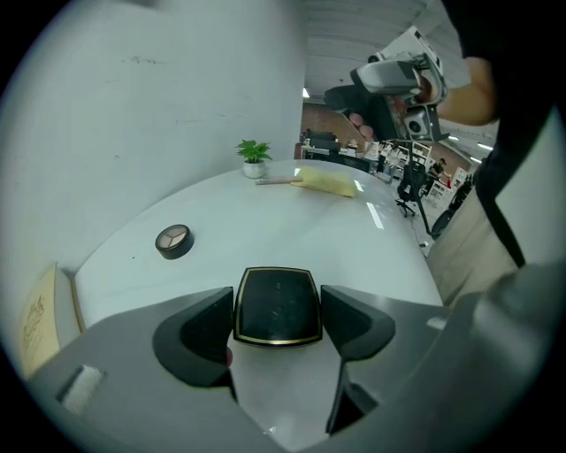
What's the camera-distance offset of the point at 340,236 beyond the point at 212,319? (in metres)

0.127 m

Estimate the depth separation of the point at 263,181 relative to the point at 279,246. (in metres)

0.148 m

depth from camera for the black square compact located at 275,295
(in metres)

0.099 m

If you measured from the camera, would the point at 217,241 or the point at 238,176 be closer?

the point at 217,241

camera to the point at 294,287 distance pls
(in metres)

0.104 m

